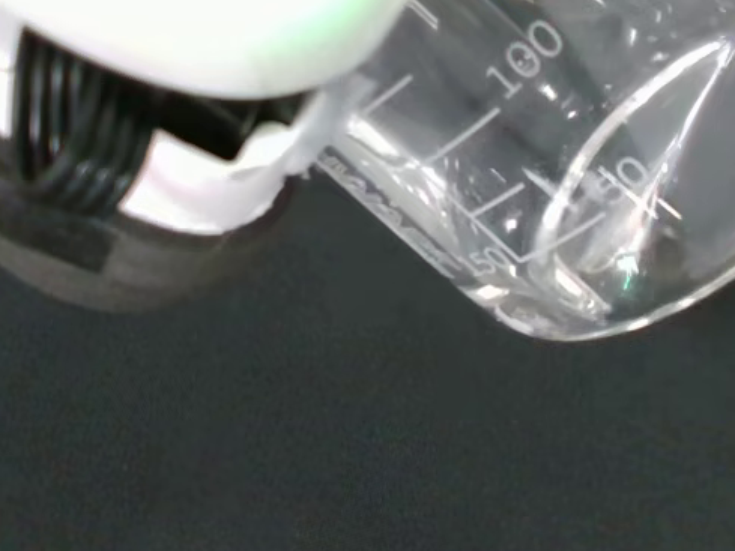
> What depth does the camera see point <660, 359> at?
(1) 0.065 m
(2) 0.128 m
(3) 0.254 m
3
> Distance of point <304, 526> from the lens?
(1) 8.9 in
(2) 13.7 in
1
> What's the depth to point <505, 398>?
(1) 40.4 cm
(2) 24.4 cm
2
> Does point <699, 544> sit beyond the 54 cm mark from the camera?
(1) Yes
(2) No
2
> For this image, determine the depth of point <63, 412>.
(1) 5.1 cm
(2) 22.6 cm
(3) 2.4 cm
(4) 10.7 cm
2
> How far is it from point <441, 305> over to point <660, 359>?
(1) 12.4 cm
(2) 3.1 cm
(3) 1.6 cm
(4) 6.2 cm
4
